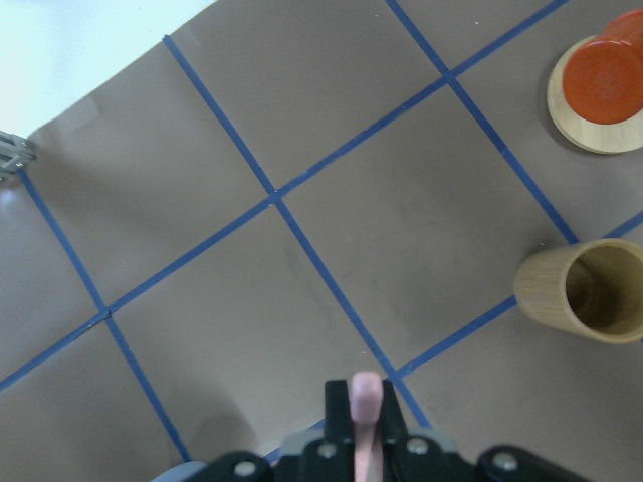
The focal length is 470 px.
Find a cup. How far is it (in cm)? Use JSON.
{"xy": [581, 290], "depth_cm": 47.0}
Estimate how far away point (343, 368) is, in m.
0.51
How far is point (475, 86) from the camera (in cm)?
51.2
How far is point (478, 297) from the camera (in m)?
0.49
